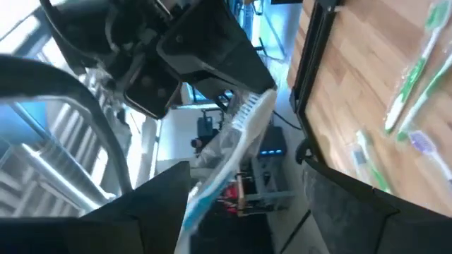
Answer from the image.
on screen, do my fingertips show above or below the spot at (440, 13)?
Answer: below
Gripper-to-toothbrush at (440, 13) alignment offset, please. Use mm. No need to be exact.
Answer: right by 223 millimetres; up by 90 millimetres
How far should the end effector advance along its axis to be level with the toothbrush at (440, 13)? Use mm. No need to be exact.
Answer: 182 millimetres
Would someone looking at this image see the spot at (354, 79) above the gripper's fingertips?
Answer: yes
